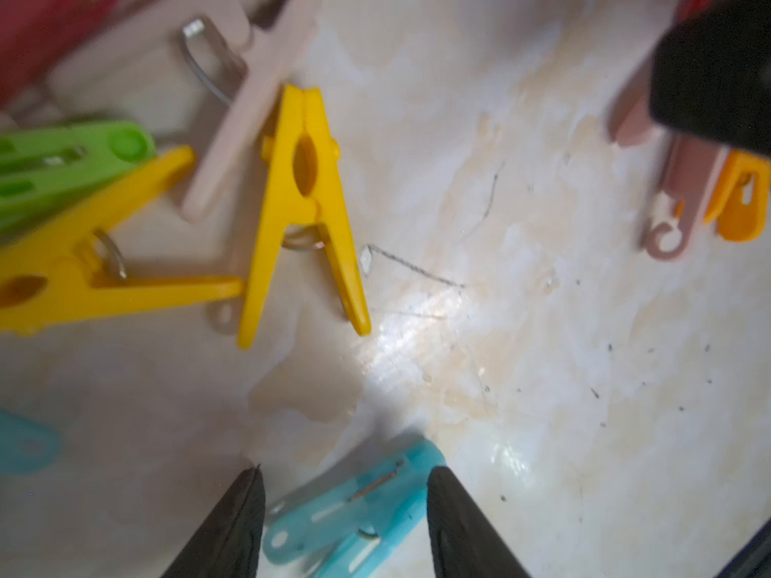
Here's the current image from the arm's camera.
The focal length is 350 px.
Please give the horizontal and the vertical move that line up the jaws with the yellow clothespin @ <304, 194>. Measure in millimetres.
left by 8 and up by 72
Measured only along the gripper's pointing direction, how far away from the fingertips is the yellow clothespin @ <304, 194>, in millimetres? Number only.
19
